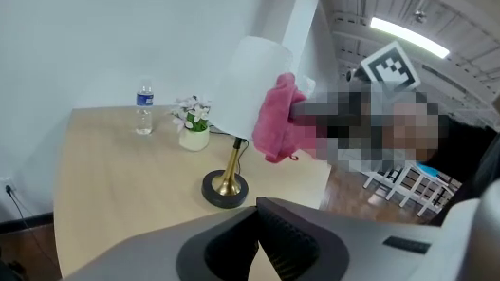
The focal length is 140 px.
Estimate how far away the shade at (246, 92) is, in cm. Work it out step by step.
True size: about 17.3 cm
Opposite edges: (226, 132), (272, 41)
Size in the image = sqrt((272 - 226)^2 + (132 - 41)^2) = 102 px
Depth = focal length * true size / size in the image = 140 * 17.3 / 102 = 23.7 cm
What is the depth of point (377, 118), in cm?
15.2
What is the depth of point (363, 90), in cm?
15.9
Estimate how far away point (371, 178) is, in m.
2.129
